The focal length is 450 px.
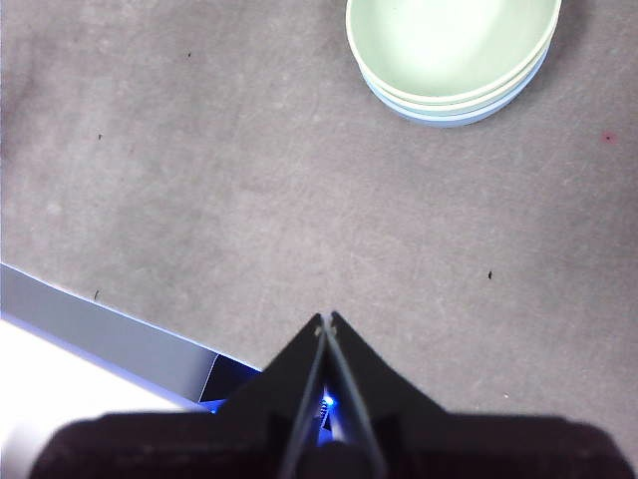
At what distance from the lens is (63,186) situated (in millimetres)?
457

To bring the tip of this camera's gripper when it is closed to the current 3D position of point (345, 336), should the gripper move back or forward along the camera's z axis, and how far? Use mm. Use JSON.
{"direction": "back", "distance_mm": 22}

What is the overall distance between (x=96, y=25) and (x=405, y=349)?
0.462 metres

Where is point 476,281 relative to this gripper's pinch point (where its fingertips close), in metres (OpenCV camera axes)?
(0.113, 0.007, 0.207)

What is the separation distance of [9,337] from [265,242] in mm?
286

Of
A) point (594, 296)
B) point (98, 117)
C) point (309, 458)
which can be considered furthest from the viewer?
point (98, 117)

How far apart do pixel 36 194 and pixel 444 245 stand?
409 mm

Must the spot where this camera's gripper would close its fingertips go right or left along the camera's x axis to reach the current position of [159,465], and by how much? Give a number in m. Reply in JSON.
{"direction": "left", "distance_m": 0.019}

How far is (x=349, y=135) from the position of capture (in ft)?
1.274

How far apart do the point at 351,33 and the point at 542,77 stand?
0.524ft

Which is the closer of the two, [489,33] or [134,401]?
[489,33]

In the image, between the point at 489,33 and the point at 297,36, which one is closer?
the point at 489,33

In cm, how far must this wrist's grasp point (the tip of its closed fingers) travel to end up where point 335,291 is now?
23.4

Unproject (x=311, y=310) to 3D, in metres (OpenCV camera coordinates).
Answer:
(-0.013, 0.060, 0.369)

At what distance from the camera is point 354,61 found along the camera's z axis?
0.399 metres

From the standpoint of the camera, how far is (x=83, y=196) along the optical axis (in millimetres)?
448

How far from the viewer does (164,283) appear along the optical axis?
0.408 m

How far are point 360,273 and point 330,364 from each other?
0.254 meters

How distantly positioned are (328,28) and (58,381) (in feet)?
1.360

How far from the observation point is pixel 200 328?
0.391 meters

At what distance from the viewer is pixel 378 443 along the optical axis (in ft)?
0.231

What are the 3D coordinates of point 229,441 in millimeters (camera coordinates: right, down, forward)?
(-11, 24, 53)

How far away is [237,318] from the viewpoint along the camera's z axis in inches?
15.13

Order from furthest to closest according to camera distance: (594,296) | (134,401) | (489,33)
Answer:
1. (134,401)
2. (489,33)
3. (594,296)

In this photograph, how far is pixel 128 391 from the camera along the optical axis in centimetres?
40.6

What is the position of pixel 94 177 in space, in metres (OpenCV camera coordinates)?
(-0.231, -0.061, 0.449)

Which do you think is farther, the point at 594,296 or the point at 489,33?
the point at 489,33
